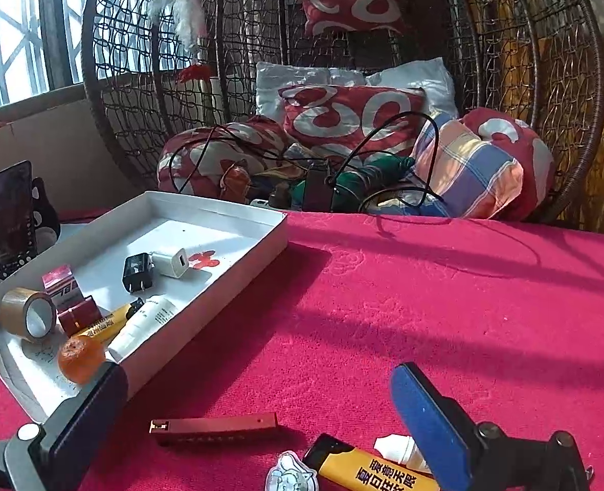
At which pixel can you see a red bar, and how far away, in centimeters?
[215, 429], 15.4 centimeters

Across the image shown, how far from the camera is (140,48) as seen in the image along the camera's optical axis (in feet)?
1.84

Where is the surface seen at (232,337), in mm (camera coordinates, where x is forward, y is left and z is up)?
(241, 55, -74)

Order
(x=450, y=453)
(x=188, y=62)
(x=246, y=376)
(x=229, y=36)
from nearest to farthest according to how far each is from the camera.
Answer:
(x=450, y=453) < (x=246, y=376) < (x=188, y=62) < (x=229, y=36)

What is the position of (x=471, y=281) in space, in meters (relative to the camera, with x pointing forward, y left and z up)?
(0.278, -0.169, -0.031)

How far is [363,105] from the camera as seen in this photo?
0.74 metres

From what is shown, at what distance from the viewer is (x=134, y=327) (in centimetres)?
20.2

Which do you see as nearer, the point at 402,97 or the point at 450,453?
the point at 450,453

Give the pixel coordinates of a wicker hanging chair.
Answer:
[422,19]

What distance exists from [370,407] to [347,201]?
13.61 inches

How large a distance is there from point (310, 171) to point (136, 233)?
0.852ft

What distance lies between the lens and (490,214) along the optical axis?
1.239 ft

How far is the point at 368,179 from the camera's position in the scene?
0.57 metres

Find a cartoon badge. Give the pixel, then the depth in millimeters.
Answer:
(290, 488), 125 millimeters

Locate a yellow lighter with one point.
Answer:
(375,481)

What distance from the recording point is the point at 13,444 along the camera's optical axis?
0.04 meters

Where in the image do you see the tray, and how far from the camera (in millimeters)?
(206, 319), 247 millimeters

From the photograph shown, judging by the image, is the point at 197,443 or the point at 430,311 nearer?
the point at 197,443

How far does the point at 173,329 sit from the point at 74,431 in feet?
0.52

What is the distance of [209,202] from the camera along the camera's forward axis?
0.39 metres

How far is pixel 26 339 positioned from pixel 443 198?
1.843 ft

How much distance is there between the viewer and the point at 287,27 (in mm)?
818

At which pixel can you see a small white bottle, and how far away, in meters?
(398,450), 0.139 meters
